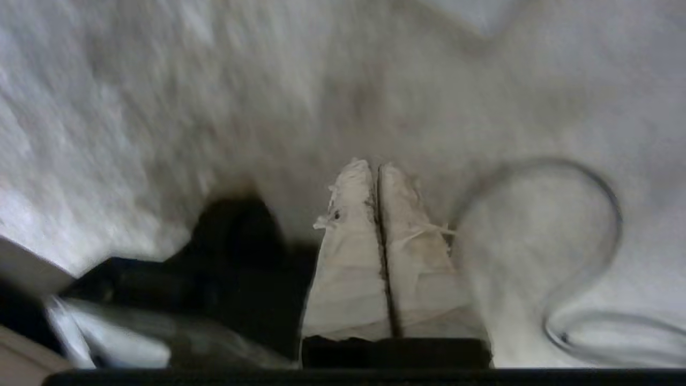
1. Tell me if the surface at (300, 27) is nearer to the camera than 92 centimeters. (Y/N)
Y
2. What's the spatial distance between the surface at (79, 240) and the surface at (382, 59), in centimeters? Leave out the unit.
78.3
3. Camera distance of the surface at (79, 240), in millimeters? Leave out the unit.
762
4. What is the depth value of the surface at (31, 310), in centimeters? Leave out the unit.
102.9
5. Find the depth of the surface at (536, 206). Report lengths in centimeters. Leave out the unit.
42.4
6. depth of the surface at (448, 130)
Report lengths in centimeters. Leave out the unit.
40.4
